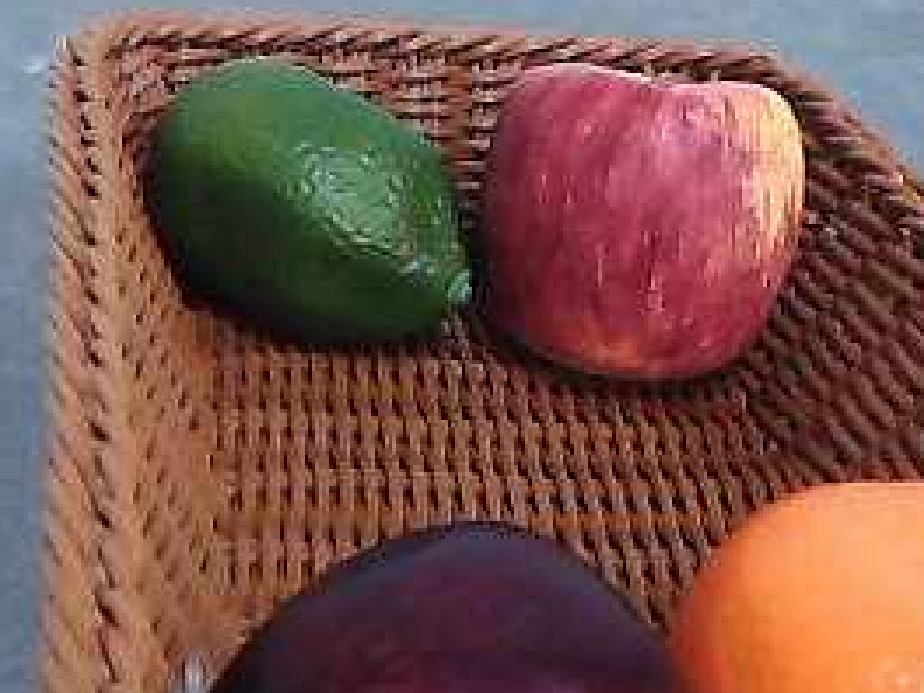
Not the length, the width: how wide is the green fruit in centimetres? 5.6 centimetres
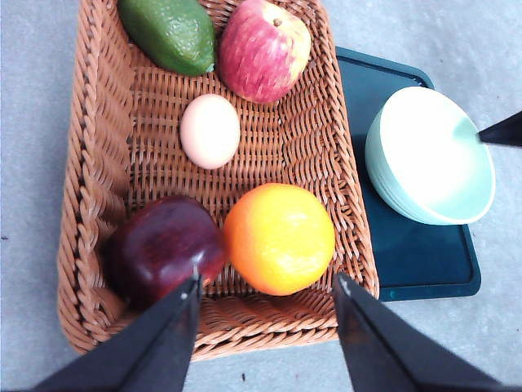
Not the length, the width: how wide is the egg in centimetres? 4.3 centimetres
